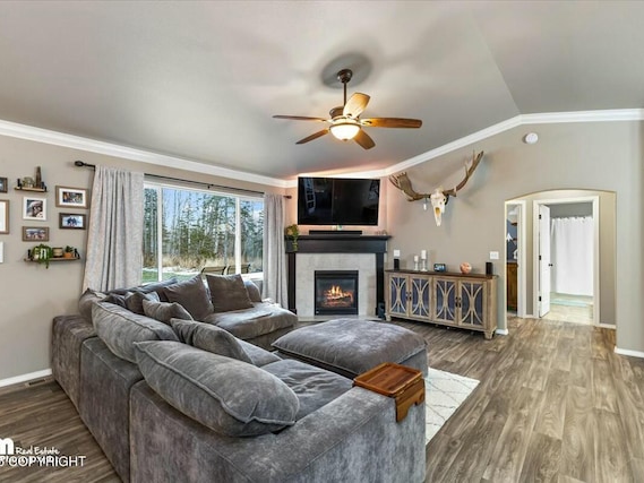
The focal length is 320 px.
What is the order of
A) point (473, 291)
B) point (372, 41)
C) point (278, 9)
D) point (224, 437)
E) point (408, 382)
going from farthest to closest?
point (473, 291) → point (372, 41) → point (278, 9) → point (408, 382) → point (224, 437)

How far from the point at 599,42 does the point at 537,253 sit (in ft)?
12.3

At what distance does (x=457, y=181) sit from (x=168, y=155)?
14.1 feet

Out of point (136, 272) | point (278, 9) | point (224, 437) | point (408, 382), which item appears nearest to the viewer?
point (224, 437)

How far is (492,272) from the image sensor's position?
15.3 ft

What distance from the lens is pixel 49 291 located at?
333 centimetres

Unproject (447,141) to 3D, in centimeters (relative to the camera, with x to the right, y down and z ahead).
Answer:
(197, -156, 495)

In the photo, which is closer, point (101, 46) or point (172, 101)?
point (101, 46)

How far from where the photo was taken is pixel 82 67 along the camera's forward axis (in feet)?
7.90

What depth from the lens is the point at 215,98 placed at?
10.1 ft

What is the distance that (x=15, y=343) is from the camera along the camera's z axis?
314 cm

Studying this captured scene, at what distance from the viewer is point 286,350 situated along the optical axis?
2830 millimetres

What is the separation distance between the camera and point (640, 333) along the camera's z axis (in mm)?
3733

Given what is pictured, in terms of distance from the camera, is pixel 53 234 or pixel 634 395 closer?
pixel 634 395

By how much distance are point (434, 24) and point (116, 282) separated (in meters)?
4.07

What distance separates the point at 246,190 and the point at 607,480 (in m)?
5.05

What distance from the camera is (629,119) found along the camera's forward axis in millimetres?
3794

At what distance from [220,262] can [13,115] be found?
2.89 metres

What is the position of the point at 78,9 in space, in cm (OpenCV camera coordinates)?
(-147, -140, 193)

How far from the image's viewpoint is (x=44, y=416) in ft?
8.31

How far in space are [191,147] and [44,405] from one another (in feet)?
9.88

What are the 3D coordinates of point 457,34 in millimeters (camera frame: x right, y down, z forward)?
(1119, -1706, 2605)

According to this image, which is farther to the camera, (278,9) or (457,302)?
(457,302)
